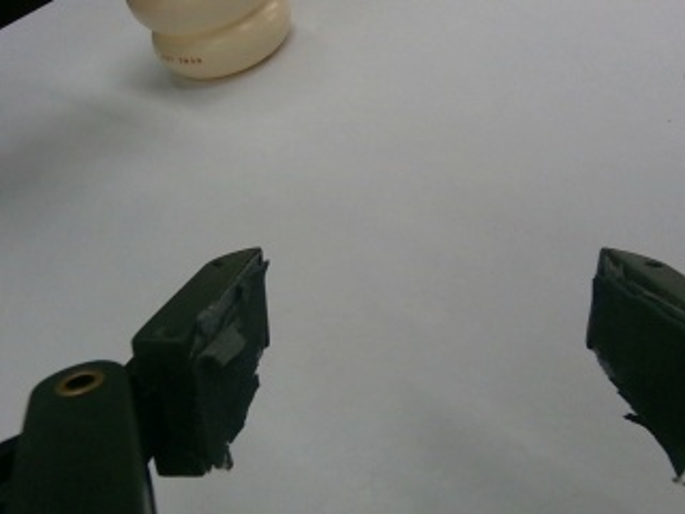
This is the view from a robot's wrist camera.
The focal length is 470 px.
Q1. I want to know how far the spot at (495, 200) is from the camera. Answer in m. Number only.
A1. 0.213

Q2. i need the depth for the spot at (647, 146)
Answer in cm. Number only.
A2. 20.9

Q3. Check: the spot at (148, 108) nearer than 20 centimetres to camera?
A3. No.

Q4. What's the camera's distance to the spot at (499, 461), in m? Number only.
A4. 0.147

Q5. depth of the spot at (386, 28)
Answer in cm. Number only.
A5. 33.2

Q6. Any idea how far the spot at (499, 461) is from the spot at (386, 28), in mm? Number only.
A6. 296

